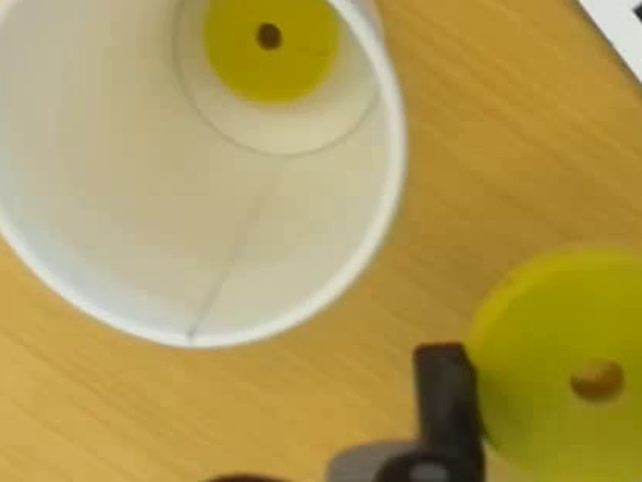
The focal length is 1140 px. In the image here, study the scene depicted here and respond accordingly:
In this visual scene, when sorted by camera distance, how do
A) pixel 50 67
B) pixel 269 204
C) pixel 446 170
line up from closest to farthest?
pixel 50 67 → pixel 269 204 → pixel 446 170

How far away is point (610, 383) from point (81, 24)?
0.531 feet

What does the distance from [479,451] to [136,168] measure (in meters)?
0.179

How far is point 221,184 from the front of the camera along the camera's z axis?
315mm

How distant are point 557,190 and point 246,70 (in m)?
0.097

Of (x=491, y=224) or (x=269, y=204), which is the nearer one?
(x=269, y=204)

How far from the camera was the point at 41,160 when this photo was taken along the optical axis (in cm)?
25.8

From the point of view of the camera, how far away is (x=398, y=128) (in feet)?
0.726

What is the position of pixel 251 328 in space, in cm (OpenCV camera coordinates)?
(-1.5, 1.9, 24.4)

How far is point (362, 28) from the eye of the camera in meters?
0.215

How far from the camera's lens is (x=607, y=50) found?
316 millimetres

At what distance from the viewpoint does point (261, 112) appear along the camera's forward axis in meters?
0.334

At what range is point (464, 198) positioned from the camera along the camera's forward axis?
0.339m

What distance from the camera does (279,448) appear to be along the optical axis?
1.247 ft

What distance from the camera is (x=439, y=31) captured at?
32.2cm

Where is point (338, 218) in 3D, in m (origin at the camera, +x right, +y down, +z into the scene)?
(0.004, -0.005, 0.272)

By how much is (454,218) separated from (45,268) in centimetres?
13.8

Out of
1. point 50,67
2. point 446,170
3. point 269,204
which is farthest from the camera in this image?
point 446,170

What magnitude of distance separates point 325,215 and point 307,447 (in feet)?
0.397

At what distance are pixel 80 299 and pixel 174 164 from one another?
0.236 ft

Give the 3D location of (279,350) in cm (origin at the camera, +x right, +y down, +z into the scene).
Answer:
(-1.3, 3.5, 36.7)

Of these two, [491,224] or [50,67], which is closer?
[50,67]
